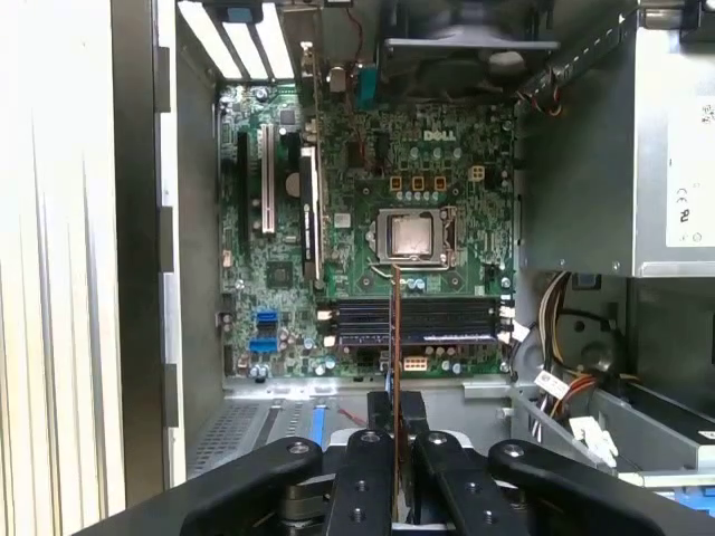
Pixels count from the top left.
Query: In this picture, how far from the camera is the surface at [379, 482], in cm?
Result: Close to 9.2 cm.
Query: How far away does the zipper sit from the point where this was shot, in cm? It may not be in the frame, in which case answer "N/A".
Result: N/A
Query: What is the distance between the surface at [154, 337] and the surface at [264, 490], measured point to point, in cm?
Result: They're about 14.3 cm apart.
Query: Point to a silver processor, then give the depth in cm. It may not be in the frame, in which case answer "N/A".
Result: [410, 236], 36.5 cm
